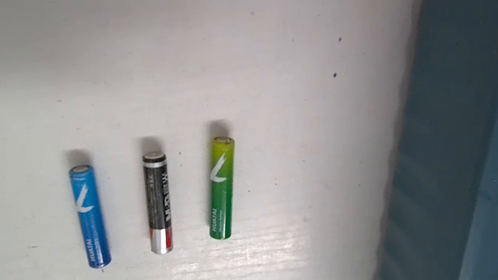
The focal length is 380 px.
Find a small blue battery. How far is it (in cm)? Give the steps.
Pixel: (82, 175)
Opposite edges: (80, 166), (100, 267)
Apparent span = sqrt((100 - 80)^2 + (267 - 166)^2) = 103 px
Physical span: about 4.4 cm
Distance from the camera = focal length * physical span / apparent span = 380 * 4.4 / 103 = 16.2 cm
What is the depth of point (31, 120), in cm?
15.1
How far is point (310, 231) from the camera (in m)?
0.185
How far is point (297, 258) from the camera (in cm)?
18.9
